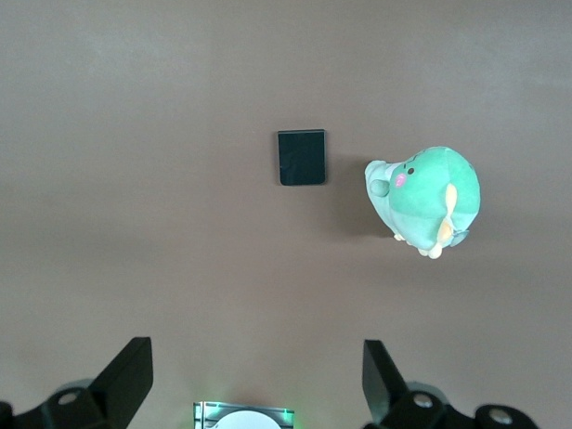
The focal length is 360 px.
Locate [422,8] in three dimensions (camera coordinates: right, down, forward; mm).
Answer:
(194, -293, 511)

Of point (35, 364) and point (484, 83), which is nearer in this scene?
point (484, 83)

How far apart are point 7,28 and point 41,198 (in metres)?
0.256

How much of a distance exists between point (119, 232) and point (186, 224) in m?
0.117

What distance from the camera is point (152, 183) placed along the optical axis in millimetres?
585

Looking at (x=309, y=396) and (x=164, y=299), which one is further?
(x=309, y=396)

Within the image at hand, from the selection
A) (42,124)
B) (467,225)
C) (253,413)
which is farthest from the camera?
(253,413)

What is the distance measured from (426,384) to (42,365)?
0.729 metres

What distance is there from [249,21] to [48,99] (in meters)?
0.332

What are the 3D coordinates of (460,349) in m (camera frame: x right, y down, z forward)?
(0.322, 0.250, 0.658)

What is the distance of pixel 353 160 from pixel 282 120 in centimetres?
12.7

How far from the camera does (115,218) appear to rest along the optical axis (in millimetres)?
601

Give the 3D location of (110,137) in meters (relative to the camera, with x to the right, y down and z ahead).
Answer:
(-0.277, -0.121, 0.566)

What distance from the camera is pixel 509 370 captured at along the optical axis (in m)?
0.668

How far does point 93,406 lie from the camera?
0.105 metres

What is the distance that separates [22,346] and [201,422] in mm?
374

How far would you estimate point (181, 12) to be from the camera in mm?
516

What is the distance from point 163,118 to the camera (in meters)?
0.557

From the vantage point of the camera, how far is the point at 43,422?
0.098 meters

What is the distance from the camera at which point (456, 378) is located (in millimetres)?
675

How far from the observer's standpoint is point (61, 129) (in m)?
0.563

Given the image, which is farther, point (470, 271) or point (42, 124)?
point (470, 271)

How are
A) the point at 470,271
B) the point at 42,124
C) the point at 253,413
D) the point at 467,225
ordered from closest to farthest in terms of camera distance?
the point at 467,225, the point at 42,124, the point at 470,271, the point at 253,413
